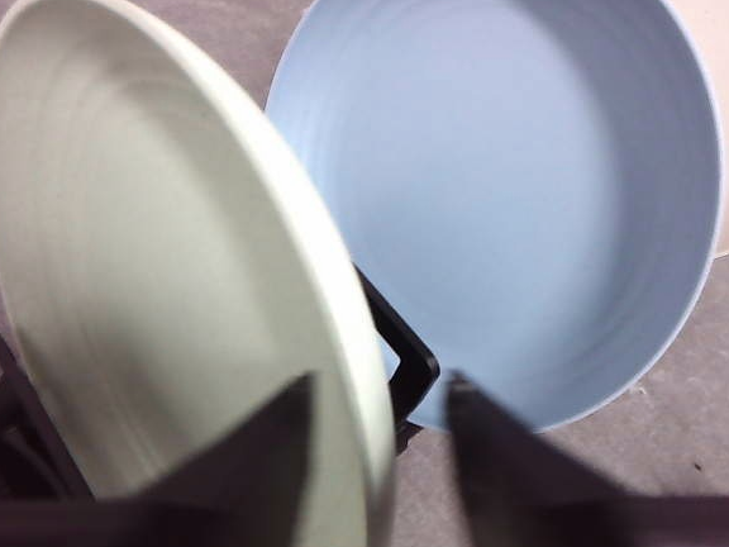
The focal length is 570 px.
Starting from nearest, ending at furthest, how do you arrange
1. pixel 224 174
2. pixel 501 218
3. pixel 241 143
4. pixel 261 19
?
pixel 241 143 < pixel 224 174 < pixel 501 218 < pixel 261 19

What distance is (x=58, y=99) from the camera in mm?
186

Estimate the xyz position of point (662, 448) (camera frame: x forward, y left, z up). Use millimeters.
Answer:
(295, -154, -91)

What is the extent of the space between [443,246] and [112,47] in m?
0.15

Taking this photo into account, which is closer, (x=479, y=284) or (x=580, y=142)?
(x=580, y=142)

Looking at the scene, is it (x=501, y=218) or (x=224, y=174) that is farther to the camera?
(x=501, y=218)

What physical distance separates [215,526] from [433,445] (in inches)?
8.82

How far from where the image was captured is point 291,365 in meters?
0.15

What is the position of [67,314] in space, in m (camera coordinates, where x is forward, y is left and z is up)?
(0.228, 0.115, -0.016)

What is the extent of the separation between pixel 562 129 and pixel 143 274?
162mm

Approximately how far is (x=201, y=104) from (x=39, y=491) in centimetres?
18.2

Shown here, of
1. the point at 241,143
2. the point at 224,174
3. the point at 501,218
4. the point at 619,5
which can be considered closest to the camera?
the point at 241,143

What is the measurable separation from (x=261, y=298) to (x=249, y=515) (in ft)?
0.26

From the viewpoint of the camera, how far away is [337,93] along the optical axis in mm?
278

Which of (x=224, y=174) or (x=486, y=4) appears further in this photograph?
(x=486, y=4)

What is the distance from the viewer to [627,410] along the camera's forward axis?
30.5 centimetres

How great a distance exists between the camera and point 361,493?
11.5 cm

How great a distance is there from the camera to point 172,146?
0.549 feet

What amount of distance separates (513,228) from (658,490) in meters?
0.16

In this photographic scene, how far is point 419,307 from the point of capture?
26.5cm

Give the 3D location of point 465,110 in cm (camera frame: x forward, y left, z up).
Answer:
(24.3, -4.3, 6.9)

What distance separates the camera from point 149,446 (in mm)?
214

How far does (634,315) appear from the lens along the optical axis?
195mm
